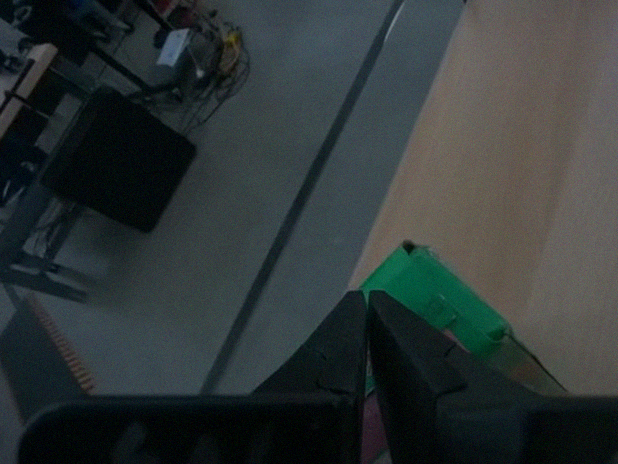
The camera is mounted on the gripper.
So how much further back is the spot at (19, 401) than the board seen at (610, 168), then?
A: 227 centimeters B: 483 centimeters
A
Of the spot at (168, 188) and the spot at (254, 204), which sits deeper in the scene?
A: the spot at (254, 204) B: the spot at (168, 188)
B
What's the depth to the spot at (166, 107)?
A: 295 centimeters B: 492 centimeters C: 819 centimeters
A
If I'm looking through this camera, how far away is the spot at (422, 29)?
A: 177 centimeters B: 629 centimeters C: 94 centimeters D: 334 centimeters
A
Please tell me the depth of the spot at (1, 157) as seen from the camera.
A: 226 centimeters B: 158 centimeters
A
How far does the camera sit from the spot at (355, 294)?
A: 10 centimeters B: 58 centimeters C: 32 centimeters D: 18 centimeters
A
